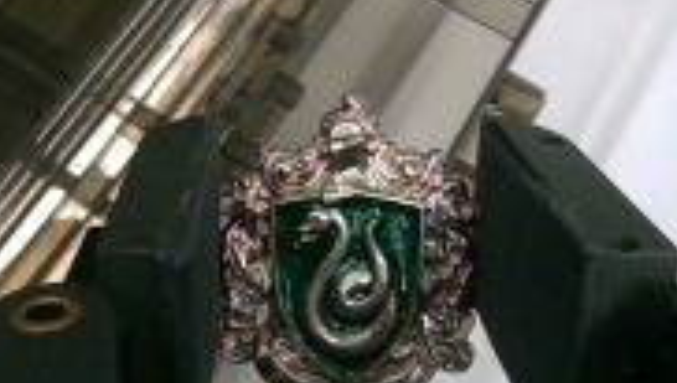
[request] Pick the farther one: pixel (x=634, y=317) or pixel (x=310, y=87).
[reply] Pixel (x=310, y=87).
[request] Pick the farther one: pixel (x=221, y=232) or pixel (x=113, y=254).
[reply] Pixel (x=221, y=232).
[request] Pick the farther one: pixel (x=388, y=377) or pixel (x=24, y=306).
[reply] Pixel (x=388, y=377).
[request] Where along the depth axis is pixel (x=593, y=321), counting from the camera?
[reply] About 2.9 inches.
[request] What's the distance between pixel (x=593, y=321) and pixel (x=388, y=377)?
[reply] About 1.0 inches.
